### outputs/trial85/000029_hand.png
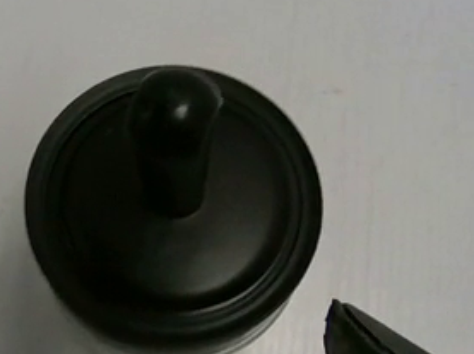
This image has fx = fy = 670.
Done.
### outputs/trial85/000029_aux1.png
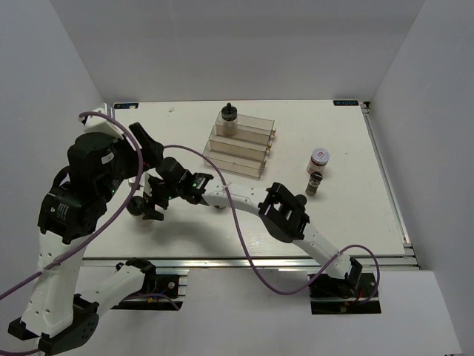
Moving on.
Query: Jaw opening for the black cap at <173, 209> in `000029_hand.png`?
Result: approx. 62 millimetres
